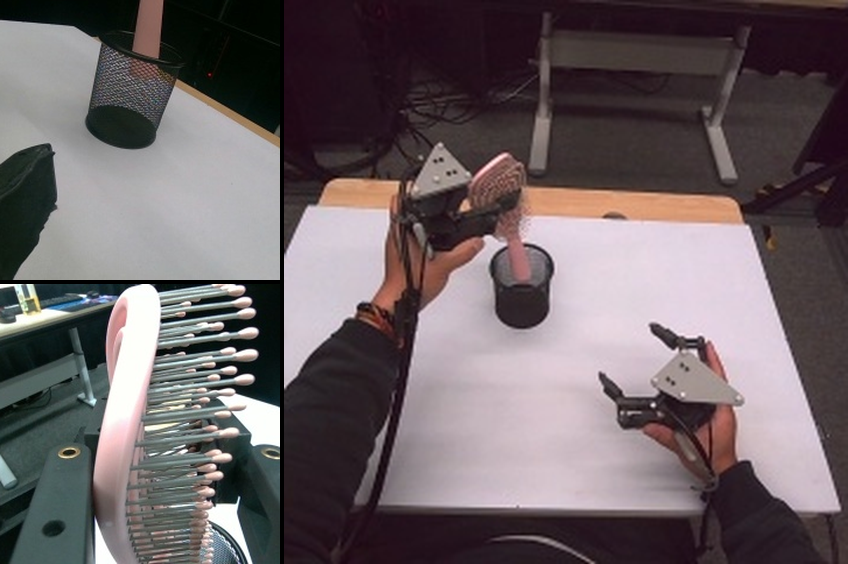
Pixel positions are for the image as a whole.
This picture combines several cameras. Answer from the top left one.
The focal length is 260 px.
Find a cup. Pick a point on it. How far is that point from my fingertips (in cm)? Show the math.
Where the fingertips would meet: pixel (169, 157), depth ≈ 11.2 cm
Cup: pixel (130, 96), depth ≈ 24.3 cm
Forward = object depth - fingertip depth = 24.3 - 11.2 = 13.1 cm
Right of the fingertips ≈ -2.6 cm
Down from the fingertips ≈ -4.8 cm
Total distance = √(forward² + right² + down²) = √(13.1² + (-2.6)² + (-4.8)²) = 14.2 cm
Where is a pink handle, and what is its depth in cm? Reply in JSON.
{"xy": [149, 24], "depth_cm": 23.2}
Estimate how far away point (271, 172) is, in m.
0.318
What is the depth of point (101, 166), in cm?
23.6
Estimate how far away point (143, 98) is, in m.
0.246
